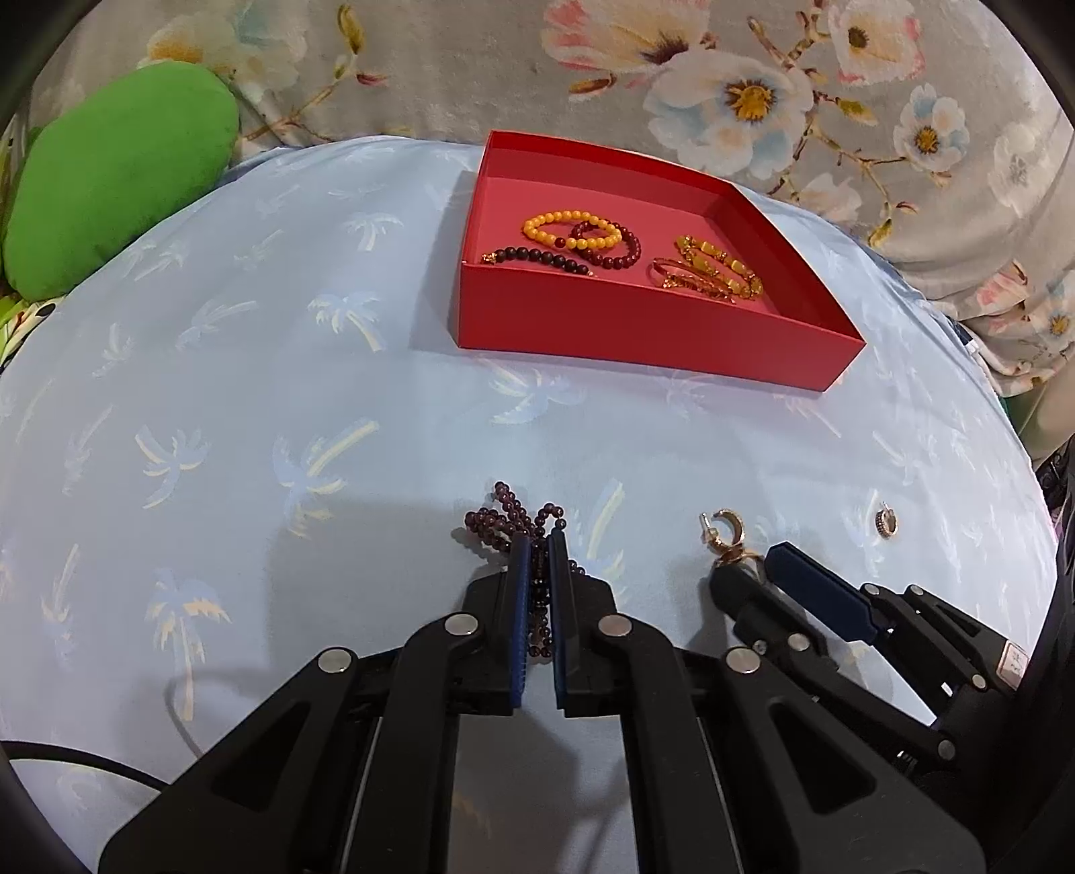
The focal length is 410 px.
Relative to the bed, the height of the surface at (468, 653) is 2.0 in.
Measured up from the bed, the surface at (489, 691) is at 2.2 in.
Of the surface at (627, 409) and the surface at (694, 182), the surface at (627, 409) is lower.
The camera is 5.3 in above the bed.
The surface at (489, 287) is 1.3 in above the bed.
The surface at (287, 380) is 0.0 in above the bed.
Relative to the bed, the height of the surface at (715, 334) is 1.0 in.
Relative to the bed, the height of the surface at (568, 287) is 1.5 in.
